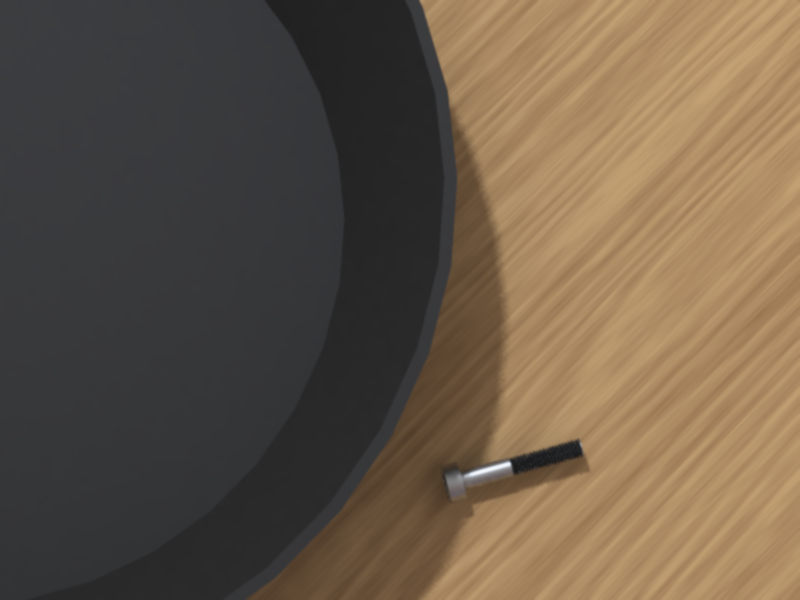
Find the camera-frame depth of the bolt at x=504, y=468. 734 mm.
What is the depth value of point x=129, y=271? 747 mm.
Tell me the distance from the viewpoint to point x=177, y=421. 740 mm.
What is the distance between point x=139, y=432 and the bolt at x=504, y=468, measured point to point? 88 mm.
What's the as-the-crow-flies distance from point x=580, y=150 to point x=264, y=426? 104 mm.
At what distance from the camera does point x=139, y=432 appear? 739 mm.
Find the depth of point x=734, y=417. 743 mm.
